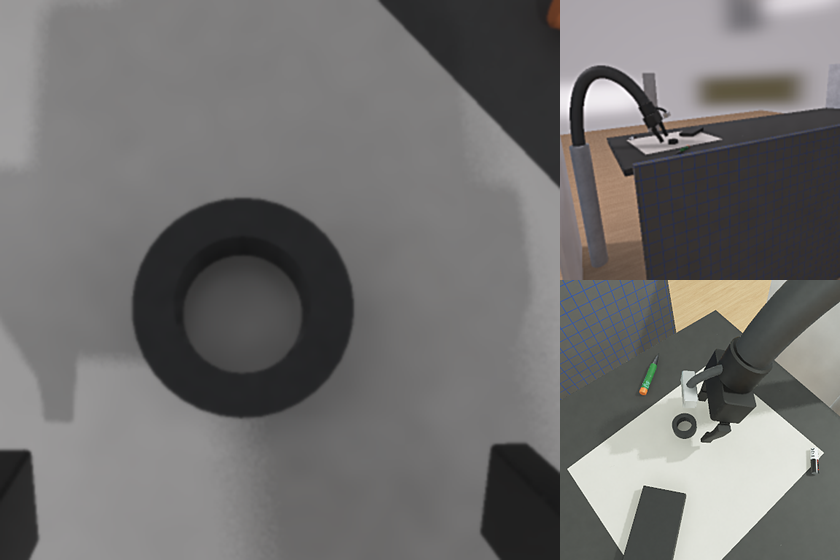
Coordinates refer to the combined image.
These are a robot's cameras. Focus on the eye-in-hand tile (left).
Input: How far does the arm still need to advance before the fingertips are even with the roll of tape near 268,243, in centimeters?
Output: 2.8 cm
